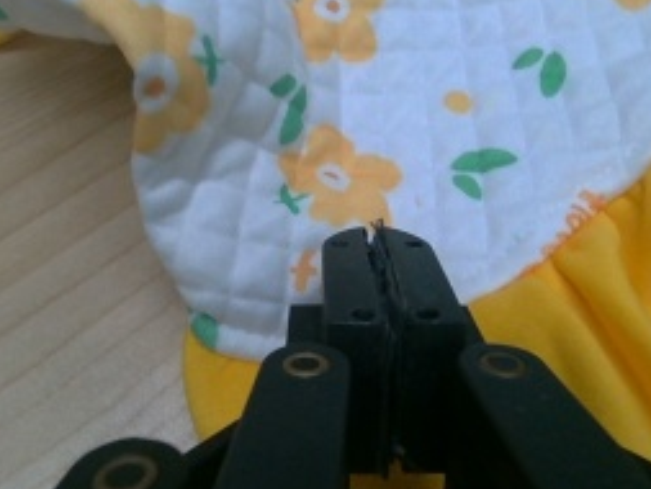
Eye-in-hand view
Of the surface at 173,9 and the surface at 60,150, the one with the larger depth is the surface at 60,150.
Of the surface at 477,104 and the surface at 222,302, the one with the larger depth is the surface at 477,104.
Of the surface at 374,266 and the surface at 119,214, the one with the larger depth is the surface at 119,214.
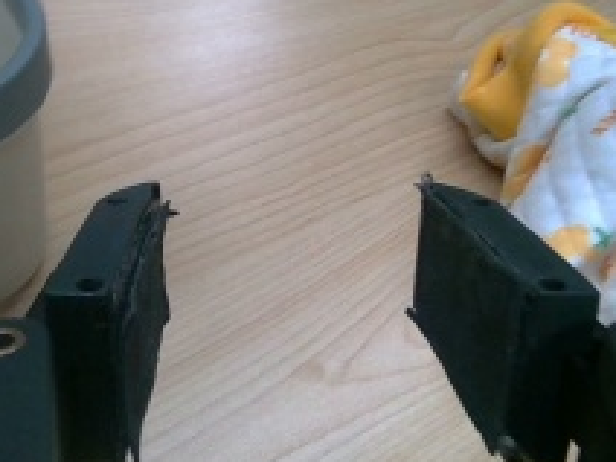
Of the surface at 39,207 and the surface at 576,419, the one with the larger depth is the surface at 39,207.
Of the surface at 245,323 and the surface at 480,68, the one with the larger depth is the surface at 480,68.
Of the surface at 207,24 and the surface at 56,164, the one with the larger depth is the surface at 207,24.
